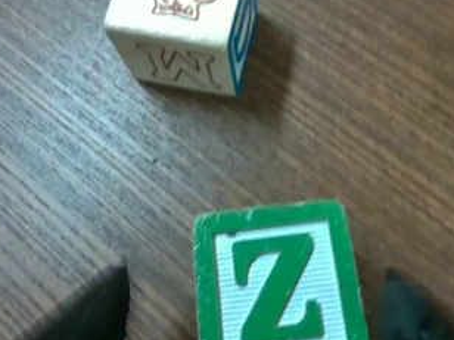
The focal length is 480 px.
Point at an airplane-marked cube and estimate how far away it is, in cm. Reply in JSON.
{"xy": [280, 312], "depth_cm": 8.8}
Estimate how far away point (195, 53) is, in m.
0.115
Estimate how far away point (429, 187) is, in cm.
12.5
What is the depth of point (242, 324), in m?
0.088
